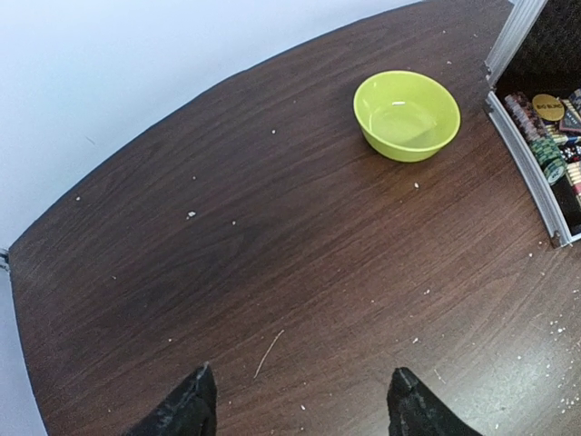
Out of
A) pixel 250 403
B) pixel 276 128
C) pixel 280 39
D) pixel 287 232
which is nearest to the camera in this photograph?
pixel 250 403

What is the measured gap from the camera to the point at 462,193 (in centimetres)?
29.9

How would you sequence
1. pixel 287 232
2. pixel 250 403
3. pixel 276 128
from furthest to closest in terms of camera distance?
1. pixel 276 128
2. pixel 287 232
3. pixel 250 403

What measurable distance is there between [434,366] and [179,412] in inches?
9.99

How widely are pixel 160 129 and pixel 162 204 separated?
0.416 feet

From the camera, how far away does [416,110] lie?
0.325m

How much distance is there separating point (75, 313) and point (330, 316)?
1.065 ft

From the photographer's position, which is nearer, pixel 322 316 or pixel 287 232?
pixel 322 316

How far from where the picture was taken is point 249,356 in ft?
0.901

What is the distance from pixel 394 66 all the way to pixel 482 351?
0.373 m

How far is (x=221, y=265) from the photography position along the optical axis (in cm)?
31.0

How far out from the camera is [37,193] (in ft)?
1.181

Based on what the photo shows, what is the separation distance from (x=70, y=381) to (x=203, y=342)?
21.5 cm

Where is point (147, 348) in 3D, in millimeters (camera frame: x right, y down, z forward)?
(-165, 132, 289)

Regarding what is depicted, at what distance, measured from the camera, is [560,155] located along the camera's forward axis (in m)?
0.250

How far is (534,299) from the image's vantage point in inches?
9.74

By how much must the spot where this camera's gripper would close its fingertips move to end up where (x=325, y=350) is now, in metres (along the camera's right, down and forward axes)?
(0.024, 0.061, 0.174)

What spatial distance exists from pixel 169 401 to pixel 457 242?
0.961 feet

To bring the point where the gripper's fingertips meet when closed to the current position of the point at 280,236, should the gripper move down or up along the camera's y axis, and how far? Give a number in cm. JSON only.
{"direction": "up", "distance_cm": 4.3}

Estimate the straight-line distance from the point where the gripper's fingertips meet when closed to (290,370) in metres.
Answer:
0.190

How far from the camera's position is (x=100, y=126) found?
35.7cm

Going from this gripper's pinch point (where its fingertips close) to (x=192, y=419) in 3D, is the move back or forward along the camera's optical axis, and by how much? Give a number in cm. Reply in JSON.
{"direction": "back", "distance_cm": 2.1}

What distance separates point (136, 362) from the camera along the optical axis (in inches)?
11.22

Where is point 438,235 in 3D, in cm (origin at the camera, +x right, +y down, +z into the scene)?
(14.3, 0.9, 28.8)

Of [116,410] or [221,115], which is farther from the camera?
[221,115]

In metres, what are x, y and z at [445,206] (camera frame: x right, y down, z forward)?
(0.156, -0.022, 0.297)
